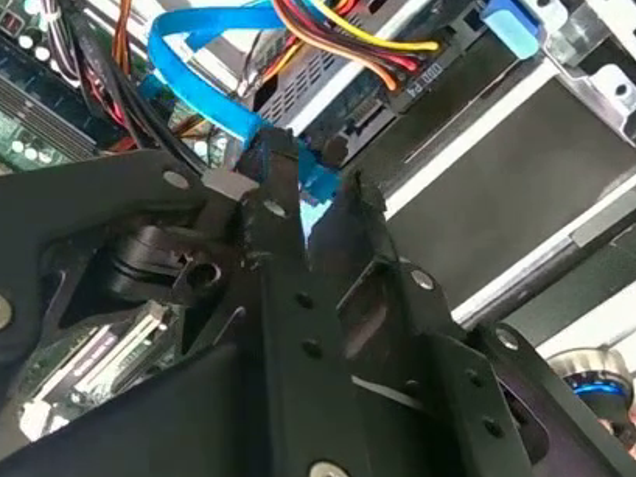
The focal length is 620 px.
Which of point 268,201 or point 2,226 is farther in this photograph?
point 268,201

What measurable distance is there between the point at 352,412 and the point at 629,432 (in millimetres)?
428

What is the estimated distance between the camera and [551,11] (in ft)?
0.534

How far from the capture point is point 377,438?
0.272 ft

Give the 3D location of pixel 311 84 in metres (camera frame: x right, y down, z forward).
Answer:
(-0.002, -0.050, 0.201)

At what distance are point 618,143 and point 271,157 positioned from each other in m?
0.133

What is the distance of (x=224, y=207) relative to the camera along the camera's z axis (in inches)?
4.61

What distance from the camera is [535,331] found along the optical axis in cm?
20.3

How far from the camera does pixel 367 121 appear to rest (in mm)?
184

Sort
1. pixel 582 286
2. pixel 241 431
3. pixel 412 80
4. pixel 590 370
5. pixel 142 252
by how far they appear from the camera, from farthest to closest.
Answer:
pixel 590 370, pixel 582 286, pixel 412 80, pixel 142 252, pixel 241 431

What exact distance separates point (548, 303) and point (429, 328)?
0.337 feet

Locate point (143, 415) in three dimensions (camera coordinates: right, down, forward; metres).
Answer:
(-0.020, 0.020, 0.070)

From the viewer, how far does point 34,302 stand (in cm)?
7.2

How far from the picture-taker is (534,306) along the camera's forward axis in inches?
7.78

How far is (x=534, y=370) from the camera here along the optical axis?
114 millimetres

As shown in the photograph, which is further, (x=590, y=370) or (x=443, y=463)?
(x=590, y=370)

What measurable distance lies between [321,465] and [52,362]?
314 millimetres

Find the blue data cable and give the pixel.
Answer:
(182, 83)
